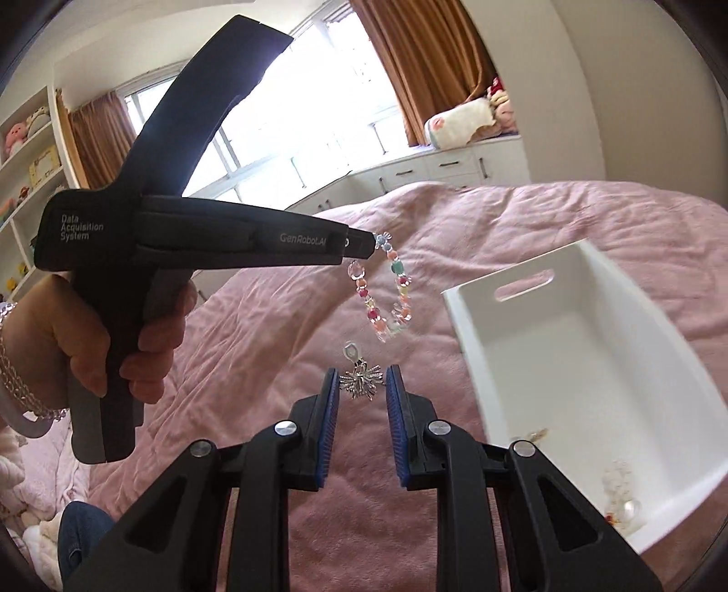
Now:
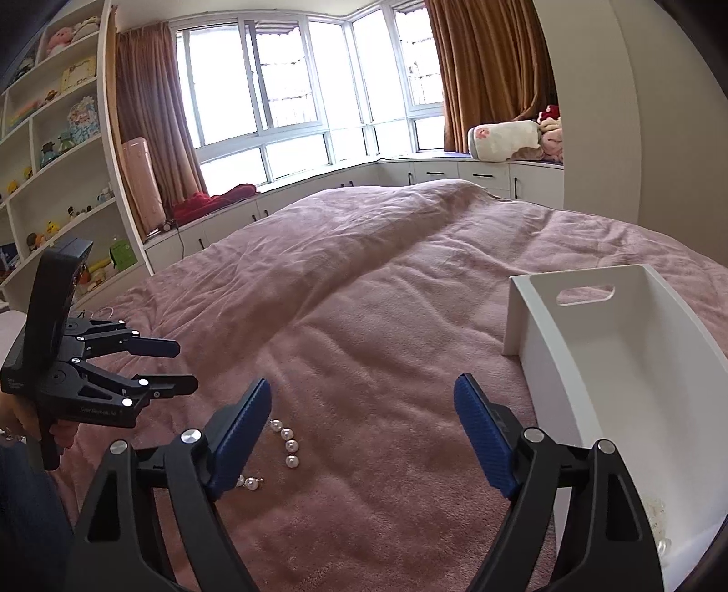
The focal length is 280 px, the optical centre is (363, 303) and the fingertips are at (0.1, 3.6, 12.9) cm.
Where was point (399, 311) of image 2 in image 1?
[370, 333]
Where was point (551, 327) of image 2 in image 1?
[466, 335]
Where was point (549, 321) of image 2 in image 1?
[466, 330]
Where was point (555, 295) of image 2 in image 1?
[491, 293]
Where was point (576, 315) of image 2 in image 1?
[519, 305]
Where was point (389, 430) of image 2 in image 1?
[371, 433]
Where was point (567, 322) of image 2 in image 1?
[509, 315]
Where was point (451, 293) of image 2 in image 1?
[414, 305]
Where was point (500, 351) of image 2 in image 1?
[459, 349]
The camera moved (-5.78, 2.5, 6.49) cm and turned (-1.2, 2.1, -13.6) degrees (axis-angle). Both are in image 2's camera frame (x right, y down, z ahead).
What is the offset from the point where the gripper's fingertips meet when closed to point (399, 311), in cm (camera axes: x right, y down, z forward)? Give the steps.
In image 1: (370, 333)
Lens distortion: small
Without the rotation = (370, 333) rotated by (1.2, -2.1, 13.6) degrees = (353, 327)
Disparity in x = 353 − 399 = -46 px
Pixels from centre = 353 − 363 = -10 px
Depth = (focal length × move right − pixels from centre × move ahead) / disparity = (280 × (-5.78) − (-10) × 6.49) / (-46) = (-1618.4 − (-64.9)) / (-46) = -1553.5 / (-46) = 33.8 cm
Right of the camera = (x − centre x) × depth / focal length = (399 − 363) × 33.8 / 280 = 4.3 cm
Down from the camera = (y − centre y) × depth / focal length = (311 − 303) × 33.8 / 280 = 1.0 cm
From the fingertips = (right, down, depth) − fingertips = (4.3, 1.0, 33.8) − (0.1, 3.6, 12.9) = (4.2, -2.6, 20.9) cm
Between the fingers? no
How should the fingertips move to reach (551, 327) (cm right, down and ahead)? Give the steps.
In image 1: (466, 335)
Lens distortion: too large to triangulate
Depth ≈ 16.4 cm
Right of the camera ≈ 13.2 cm
Down from the camera ≈ 1.7 cm
From the fingertips = (right, down, depth) − fingertips = (13.2, 1.7, 16.4) − (0.1, 3.6, 12.9) = (13.1, -1.9, 3.5) cm
Between the fingers? no
